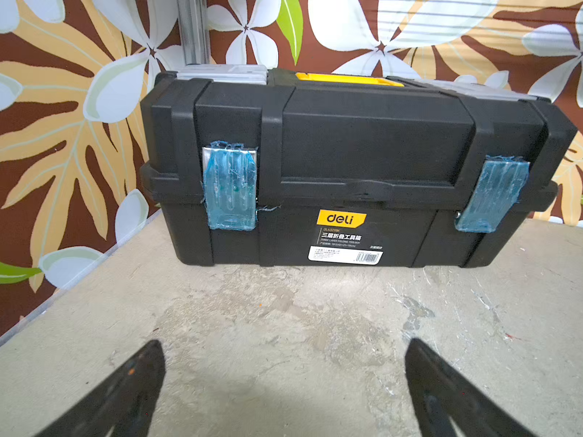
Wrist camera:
(1) Which is farther out, the spot at (x=321, y=241) or the spot at (x=187, y=86)?
Solution: spot at (x=321, y=241)
(2) Let me know the depth of the spot at (x=452, y=177). Answer in cm. Just the number.
Solution: 23.7
(3) What's the depth of the spot at (x=186, y=190) in this frame? Answer in cm. Just the number.
Solution: 21.4
(4) The spot at (x=439, y=262) vs the spot at (x=12, y=34): how much deeper into the scene is the first? Answer in cm. Just the number.
Solution: 10.1
(5) how far between the spot at (x=12, y=34) and the spot at (x=16, y=142)
Answer in cm. Just the number.
Solution: 8.7
(6) How far back from the lens is the spot at (x=16, y=142)? Answer in cm. Just the number.
Solution: 22.6
